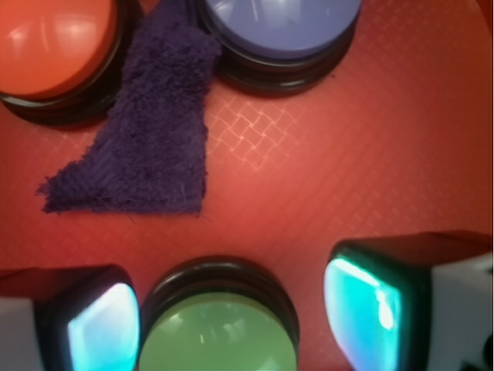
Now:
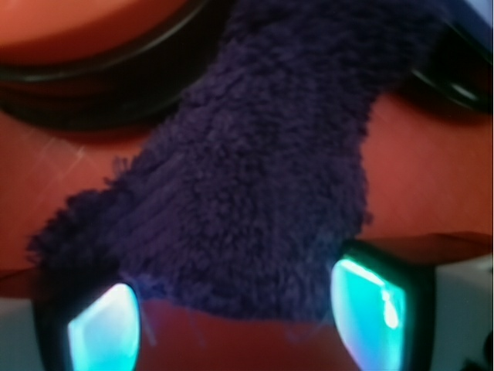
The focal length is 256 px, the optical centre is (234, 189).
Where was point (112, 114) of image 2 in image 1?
[74, 116]
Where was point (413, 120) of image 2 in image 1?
[238, 102]
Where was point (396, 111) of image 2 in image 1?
[227, 98]
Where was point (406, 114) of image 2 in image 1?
[233, 99]
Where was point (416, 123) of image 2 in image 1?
[240, 104]
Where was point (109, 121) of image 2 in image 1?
[73, 119]
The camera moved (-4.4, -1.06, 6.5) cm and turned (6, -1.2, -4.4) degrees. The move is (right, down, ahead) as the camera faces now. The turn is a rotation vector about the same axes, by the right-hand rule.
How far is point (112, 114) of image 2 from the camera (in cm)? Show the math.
In image 1: (74, 116)
Lens distortion: too large to triangulate
Depth ≈ 6.0 cm
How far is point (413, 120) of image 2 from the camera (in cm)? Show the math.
In image 1: (238, 102)
Lens distortion: too large to triangulate
Depth ≈ 7.0 cm
